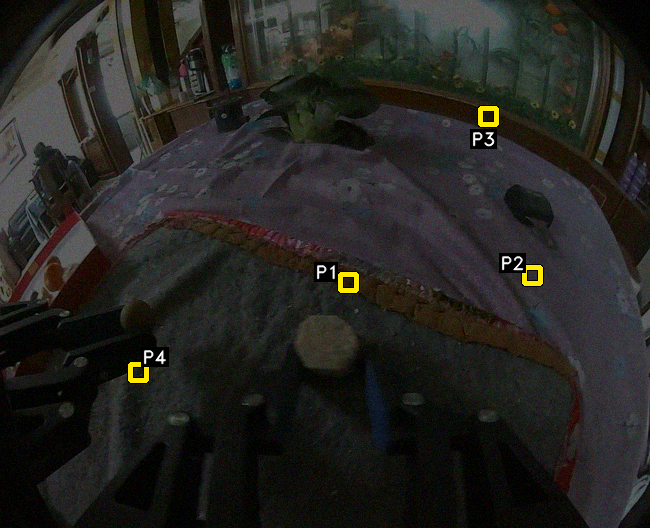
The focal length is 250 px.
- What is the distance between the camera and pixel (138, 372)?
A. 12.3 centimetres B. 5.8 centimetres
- A. 12.3 centimetres
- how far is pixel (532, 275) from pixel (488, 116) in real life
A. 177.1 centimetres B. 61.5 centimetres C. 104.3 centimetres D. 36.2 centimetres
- C. 104.3 centimetres
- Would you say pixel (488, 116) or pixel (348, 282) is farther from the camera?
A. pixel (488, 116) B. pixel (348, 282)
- A. pixel (488, 116)
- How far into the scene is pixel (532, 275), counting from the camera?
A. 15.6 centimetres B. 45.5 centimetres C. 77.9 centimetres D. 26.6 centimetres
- A. 15.6 centimetres
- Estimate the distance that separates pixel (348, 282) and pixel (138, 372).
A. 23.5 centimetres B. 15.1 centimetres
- B. 15.1 centimetres
